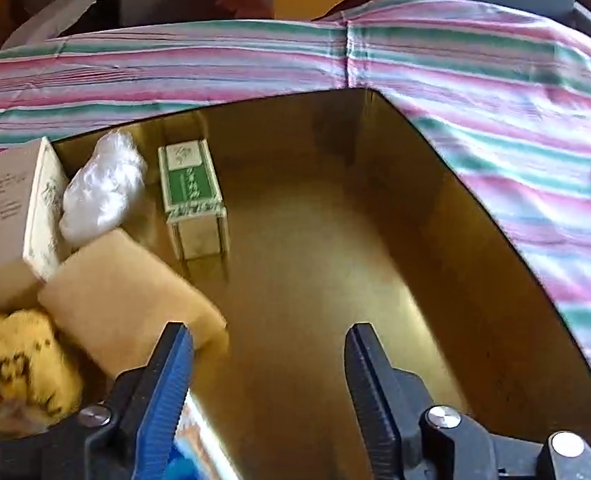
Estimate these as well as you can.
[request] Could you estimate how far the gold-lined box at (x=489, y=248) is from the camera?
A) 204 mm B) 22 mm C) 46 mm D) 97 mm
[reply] A
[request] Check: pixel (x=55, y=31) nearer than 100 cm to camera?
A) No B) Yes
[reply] B
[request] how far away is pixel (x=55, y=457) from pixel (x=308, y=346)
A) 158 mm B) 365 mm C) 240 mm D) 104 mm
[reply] A
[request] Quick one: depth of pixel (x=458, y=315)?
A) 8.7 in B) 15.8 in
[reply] A
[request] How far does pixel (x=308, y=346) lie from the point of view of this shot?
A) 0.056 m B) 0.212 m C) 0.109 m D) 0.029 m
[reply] B
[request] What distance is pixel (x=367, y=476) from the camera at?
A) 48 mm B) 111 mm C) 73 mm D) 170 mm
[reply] D
